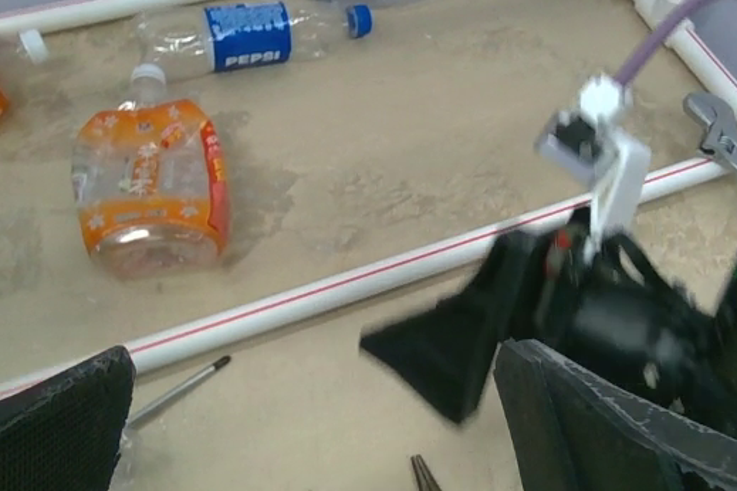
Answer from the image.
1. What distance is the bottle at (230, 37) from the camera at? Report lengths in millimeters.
576 millimeters
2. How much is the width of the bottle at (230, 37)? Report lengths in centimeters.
5.8 centimeters
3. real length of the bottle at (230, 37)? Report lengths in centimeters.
22.9 centimeters
